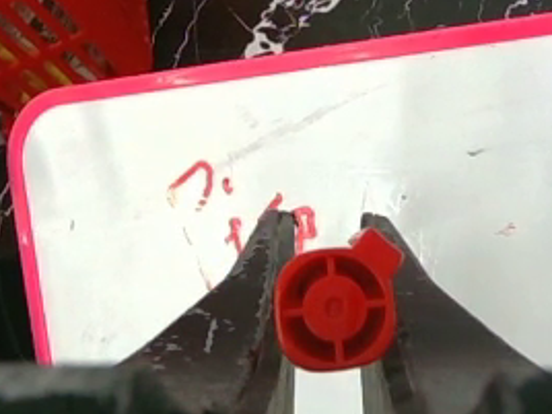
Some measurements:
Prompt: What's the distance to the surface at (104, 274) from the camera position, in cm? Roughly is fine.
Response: 27 cm

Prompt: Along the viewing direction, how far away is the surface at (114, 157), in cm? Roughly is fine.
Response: 26 cm

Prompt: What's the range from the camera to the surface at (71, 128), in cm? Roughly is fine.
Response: 27 cm

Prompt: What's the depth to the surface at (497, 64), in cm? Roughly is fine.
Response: 21 cm

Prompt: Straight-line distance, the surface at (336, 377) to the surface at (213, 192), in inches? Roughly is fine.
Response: 3 in

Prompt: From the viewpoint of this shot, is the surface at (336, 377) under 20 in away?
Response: Yes

